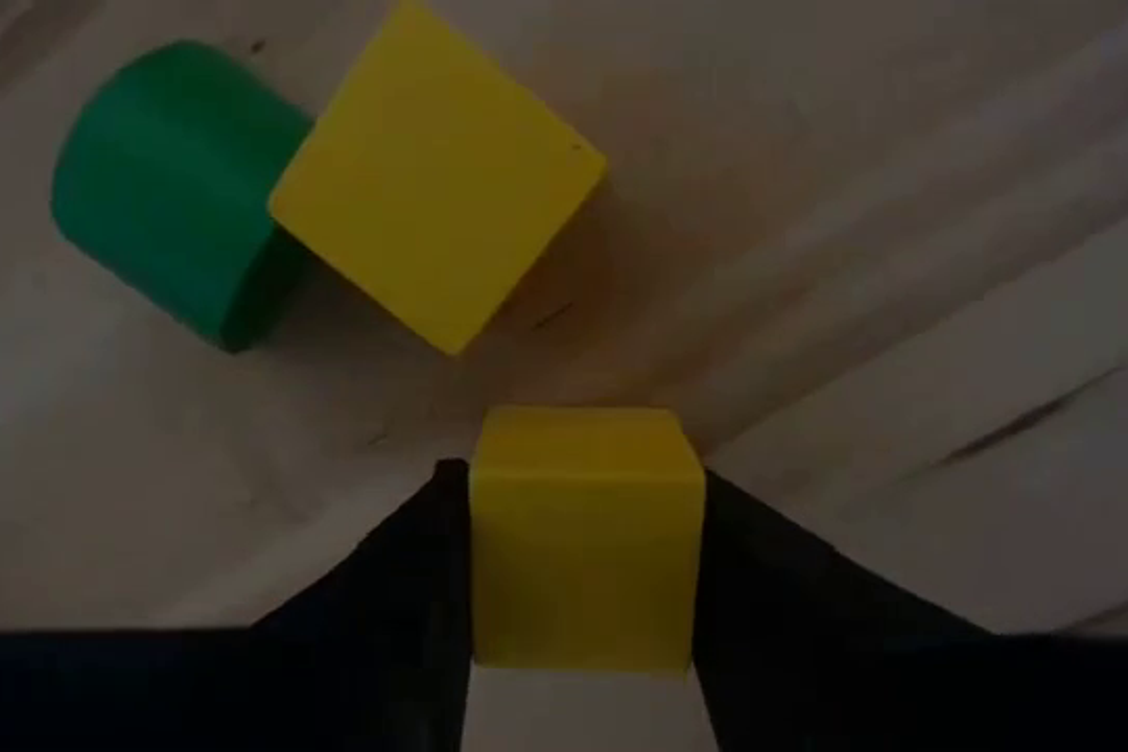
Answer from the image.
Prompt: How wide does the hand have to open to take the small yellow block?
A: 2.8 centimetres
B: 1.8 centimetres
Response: A

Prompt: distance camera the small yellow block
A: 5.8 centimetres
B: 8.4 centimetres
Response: B

